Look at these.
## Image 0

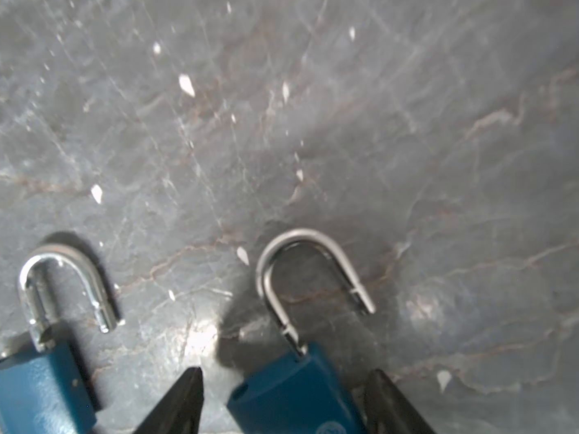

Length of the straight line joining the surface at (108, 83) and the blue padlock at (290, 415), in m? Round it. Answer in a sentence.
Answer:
Measured point to point, the surface at (108, 83) and the blue padlock at (290, 415) are 0.12 m apart.
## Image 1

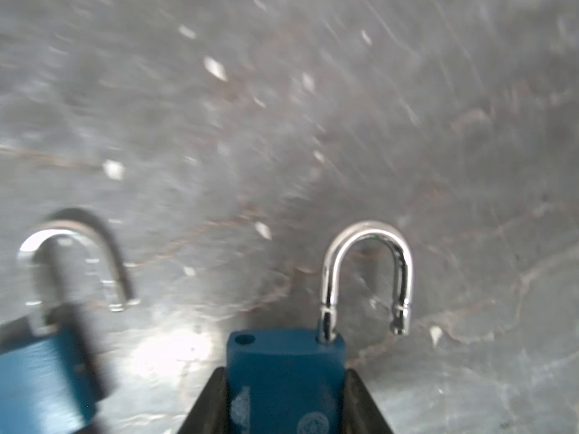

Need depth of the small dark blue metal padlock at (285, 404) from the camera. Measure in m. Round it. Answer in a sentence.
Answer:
Relative to the camera, the small dark blue metal padlock at (285, 404) sits at a depth of 0.08 m.
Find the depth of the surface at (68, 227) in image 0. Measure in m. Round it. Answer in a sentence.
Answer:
Measured from the camera, the surface at (68, 227) in image 0 is 0.10 m away.
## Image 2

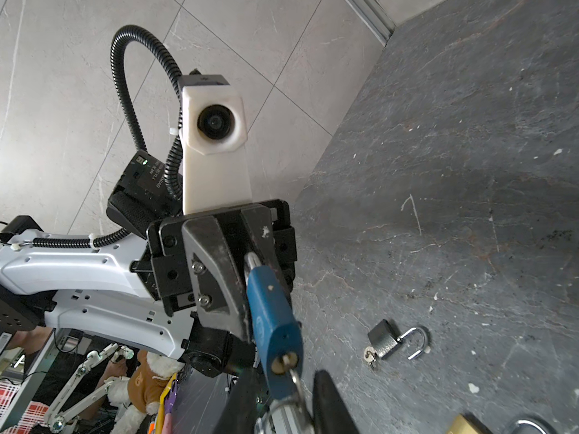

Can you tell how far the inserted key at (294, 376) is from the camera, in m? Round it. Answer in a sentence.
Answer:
From where the picture was taken, the inserted key at (294, 376) is about 0.09 m away.
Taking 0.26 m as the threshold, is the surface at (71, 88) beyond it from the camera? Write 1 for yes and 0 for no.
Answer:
1
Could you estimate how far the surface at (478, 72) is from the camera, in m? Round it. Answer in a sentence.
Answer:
The surface at (478, 72) has a depth from the camera of 0.39 m.
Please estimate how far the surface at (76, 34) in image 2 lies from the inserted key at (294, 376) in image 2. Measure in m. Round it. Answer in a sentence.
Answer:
Measured point to point, the surface at (76, 34) in image 2 and the inserted key at (294, 376) in image 2 are 0.76 m apart.
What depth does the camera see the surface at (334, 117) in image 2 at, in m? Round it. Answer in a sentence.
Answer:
The surface at (334, 117) in image 2 appears at a camera distance of 0.78 m.
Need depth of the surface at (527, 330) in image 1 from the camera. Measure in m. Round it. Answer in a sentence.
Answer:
The distance from the camera to the surface at (527, 330) in image 1 is 0.11 m.
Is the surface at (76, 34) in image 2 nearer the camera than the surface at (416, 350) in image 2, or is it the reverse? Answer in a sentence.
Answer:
Depth-wise, of the surface at (76, 34) in image 2 and the surface at (416, 350) in image 2, the nearer is the surface at (416, 350) in image 2.
